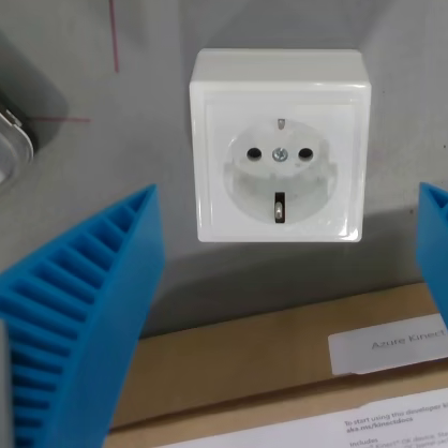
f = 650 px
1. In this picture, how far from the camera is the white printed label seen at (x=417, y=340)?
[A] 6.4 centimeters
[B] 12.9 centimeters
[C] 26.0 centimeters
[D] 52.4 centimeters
C
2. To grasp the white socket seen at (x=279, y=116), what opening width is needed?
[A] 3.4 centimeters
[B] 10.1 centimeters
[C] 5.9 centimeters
C
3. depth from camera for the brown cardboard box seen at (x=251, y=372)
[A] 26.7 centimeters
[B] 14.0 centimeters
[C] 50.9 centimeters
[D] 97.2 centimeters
A
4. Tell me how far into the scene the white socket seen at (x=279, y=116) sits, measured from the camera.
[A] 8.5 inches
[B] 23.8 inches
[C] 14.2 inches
A
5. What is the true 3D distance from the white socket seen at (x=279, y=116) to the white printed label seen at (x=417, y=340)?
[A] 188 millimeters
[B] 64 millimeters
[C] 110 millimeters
C
